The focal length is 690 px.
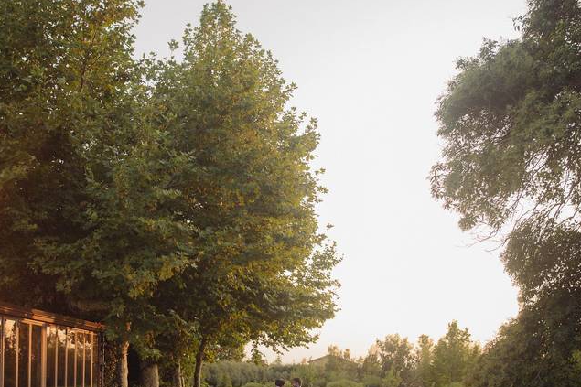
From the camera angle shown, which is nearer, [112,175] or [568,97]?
[568,97]

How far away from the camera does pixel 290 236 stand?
21.3 metres

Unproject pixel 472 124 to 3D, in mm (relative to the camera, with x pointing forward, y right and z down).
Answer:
(13883, 3521, -1327)

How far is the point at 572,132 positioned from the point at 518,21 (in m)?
3.34

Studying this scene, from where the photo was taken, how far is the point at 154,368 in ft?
91.5

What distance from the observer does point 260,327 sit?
25.4 metres

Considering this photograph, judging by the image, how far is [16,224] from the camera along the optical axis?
18460mm

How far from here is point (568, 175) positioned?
12.6 meters

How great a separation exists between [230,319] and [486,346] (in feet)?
39.6

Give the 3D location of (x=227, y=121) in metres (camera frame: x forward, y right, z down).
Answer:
(19.92, -1.83, -2.08)

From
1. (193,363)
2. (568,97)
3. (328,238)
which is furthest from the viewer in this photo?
(193,363)

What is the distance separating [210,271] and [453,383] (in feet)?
97.8

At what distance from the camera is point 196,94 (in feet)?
66.6

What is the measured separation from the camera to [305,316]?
2607cm

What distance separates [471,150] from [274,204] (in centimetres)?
780

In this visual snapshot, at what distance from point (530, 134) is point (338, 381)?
49.0 m

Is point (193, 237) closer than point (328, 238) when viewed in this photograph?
Yes

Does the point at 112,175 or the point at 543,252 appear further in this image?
the point at 112,175

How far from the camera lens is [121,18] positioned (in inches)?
862

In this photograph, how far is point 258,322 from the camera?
24910mm

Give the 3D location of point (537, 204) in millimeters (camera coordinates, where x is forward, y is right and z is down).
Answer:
(12887, 4423, 207)

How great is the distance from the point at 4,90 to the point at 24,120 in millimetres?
1555

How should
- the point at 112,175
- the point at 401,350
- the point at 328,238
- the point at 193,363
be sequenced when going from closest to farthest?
the point at 112,175, the point at 328,238, the point at 193,363, the point at 401,350
